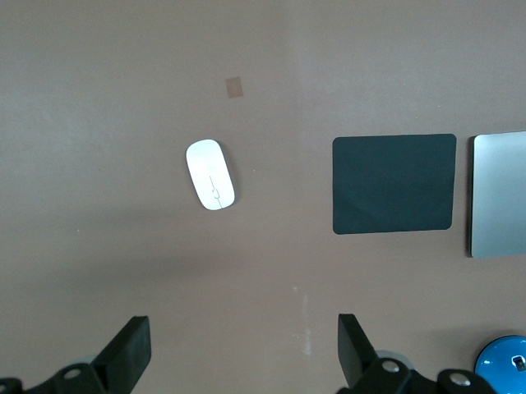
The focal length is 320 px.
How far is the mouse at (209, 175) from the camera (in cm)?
51.7
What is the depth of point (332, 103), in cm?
50.4
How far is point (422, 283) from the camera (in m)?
0.567
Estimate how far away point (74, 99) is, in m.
0.490
